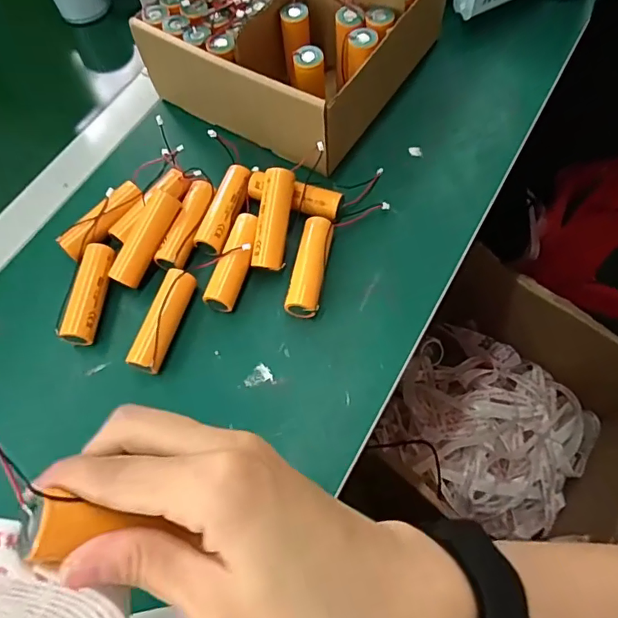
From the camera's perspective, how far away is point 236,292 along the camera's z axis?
1.128 feet

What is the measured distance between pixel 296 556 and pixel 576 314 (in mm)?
724

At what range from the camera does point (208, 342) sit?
0.340 metres

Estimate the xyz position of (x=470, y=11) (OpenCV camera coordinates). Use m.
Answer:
(0.145, -0.267, 0.442)

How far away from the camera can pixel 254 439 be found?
17.2cm

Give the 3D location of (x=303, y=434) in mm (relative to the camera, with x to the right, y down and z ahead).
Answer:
(-4, 80, 314)

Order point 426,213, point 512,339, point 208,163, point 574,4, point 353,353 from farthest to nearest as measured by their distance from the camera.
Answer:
1. point 512,339
2. point 574,4
3. point 208,163
4. point 426,213
5. point 353,353

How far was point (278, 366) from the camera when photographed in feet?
1.088

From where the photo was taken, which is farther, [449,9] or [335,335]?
[449,9]

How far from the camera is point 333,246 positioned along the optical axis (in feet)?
1.207

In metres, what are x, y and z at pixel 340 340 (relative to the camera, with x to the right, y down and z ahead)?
(0.022, 0.022, 0.338)

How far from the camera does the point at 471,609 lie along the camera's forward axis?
17.0cm

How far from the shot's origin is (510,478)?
821mm

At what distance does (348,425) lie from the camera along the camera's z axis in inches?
12.25

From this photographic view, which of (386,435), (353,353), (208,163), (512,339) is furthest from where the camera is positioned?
(512,339)

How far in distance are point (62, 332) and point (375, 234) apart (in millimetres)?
231

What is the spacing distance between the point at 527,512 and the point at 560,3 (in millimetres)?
714

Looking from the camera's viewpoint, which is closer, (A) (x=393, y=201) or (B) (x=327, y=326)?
(B) (x=327, y=326)

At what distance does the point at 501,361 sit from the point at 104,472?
32.87 inches

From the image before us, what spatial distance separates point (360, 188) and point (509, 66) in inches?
7.89

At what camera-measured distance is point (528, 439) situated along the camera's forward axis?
0.818 meters

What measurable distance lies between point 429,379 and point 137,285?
2.156 ft

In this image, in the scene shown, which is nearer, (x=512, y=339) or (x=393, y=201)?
(x=393, y=201)
